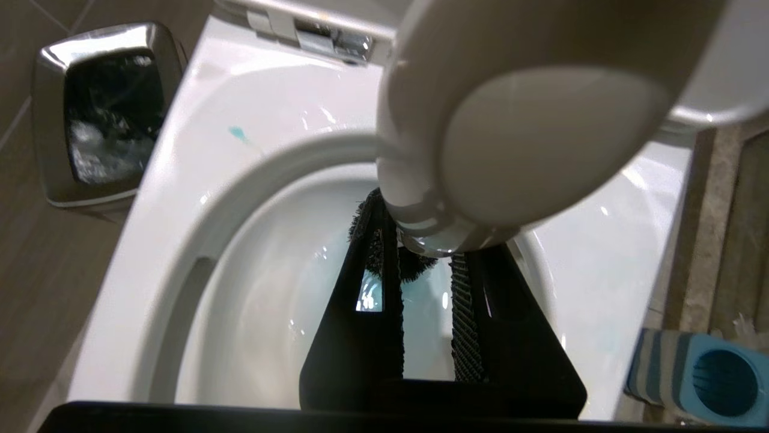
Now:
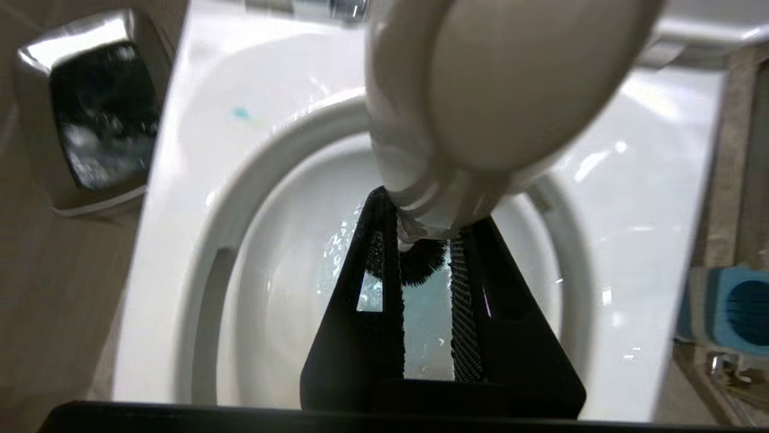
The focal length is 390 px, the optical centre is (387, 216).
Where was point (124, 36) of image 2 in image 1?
[143, 44]
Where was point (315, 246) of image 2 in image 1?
[297, 263]
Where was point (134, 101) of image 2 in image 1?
[143, 106]
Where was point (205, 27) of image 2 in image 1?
[216, 48]
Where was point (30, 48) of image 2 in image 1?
[53, 47]
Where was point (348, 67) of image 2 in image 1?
[344, 102]
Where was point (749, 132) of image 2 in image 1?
[731, 203]
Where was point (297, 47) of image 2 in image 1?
[299, 78]
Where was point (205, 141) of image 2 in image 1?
[200, 154]
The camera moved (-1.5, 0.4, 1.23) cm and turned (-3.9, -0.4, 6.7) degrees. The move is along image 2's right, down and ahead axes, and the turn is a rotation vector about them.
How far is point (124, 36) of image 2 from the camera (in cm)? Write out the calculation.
In image 1: (143, 44)
Lens distortion: small
With the camera's turn undone = (143, 44) rotated by (3.9, 0.4, -6.7) degrees = (119, 43)
Parallax in y = 43 - 36 = 7 px, too small to triangulate
Depth ~ 45.4 cm
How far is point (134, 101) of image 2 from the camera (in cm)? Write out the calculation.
In image 1: (143, 106)
Lens distortion: small
With the camera's turn undone = (143, 106) rotated by (3.9, 0.4, -6.7) degrees = (129, 107)
Parallax in y = 107 - 101 = 6 px, too small to triangulate
Depth ~ 48.5 cm
